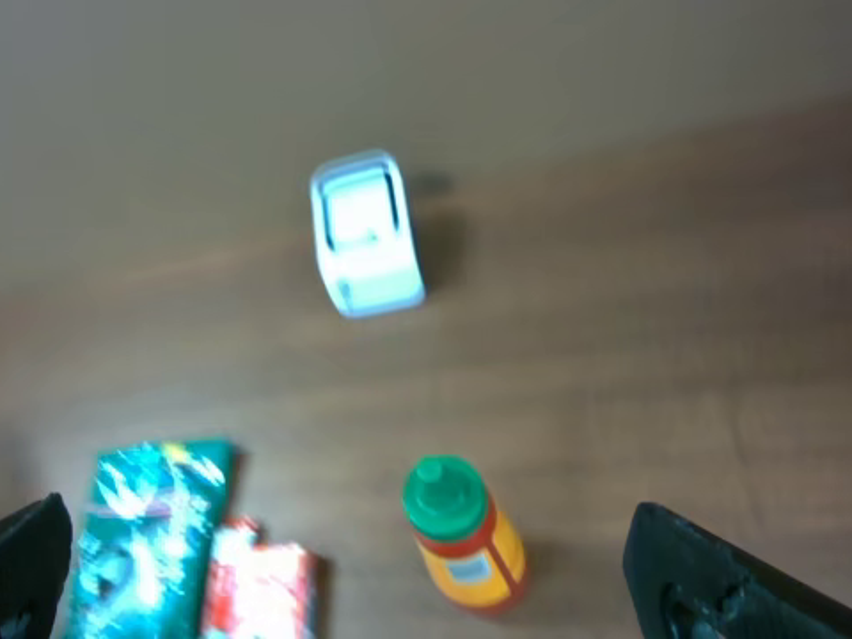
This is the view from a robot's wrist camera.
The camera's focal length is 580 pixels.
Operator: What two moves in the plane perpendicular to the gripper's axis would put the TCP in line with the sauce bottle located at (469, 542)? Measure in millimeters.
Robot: right 59 millimeters, down 147 millimeters
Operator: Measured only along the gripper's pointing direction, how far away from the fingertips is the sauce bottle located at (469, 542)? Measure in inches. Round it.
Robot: 6 inches
